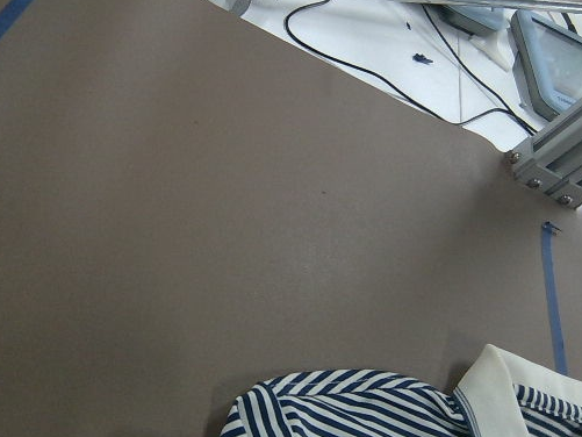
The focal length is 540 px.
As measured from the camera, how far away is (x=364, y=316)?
0.310 meters

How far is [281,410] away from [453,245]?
18.2 cm

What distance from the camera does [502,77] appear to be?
75.7 cm

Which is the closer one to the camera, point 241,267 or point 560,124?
point 241,267

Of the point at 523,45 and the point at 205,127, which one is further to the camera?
the point at 523,45

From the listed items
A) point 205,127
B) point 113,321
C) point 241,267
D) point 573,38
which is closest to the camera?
point 113,321

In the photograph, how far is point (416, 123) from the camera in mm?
428

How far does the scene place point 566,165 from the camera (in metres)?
0.416

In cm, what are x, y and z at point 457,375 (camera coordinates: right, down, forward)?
(9.8, 9.3, 32.0)

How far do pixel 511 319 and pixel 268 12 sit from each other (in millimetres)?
415

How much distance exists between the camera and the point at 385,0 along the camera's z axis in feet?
2.388

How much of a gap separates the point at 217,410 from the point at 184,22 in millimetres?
258

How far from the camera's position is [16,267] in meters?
0.240

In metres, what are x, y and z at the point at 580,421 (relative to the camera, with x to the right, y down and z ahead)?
(0.178, 0.125, 0.333)

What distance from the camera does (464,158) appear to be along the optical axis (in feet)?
1.409

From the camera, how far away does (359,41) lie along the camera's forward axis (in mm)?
648

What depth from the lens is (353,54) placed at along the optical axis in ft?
2.061

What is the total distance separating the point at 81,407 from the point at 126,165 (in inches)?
5.03

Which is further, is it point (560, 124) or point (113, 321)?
point (560, 124)

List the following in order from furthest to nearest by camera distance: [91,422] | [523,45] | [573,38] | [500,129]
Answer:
[573,38], [523,45], [500,129], [91,422]

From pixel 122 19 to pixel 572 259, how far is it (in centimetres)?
37.3

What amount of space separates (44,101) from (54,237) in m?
0.084

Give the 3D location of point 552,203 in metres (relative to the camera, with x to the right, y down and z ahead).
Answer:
(0.214, -0.012, 0.446)
